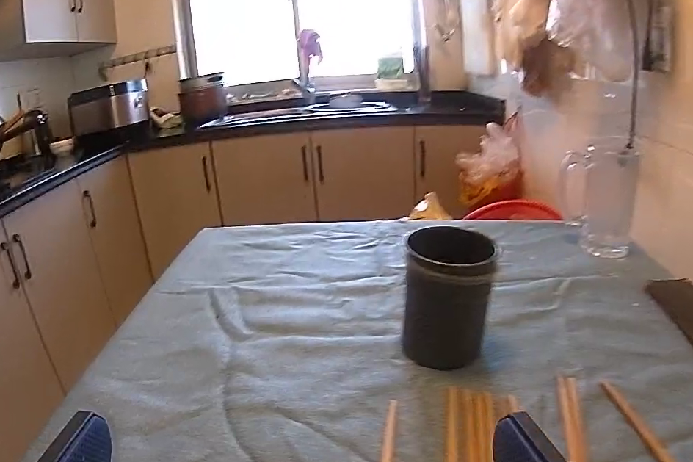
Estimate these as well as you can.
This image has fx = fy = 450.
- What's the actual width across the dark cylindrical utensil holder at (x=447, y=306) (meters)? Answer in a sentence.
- The span of the dark cylindrical utensil holder at (x=447, y=306) from edge to edge is 0.069 m.
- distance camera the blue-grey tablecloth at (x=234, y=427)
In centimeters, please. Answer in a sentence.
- The range from the camera to the blue-grey tablecloth at (x=234, y=427) is 32.6 cm.
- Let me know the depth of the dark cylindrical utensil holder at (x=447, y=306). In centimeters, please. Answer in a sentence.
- The dark cylindrical utensil holder at (x=447, y=306) has a depth from the camera of 33.9 cm.
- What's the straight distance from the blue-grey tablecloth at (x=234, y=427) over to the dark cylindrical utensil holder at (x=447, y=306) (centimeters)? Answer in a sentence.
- The direct distance between the blue-grey tablecloth at (x=234, y=427) and the dark cylindrical utensil holder at (x=447, y=306) works out to 18.8 cm.
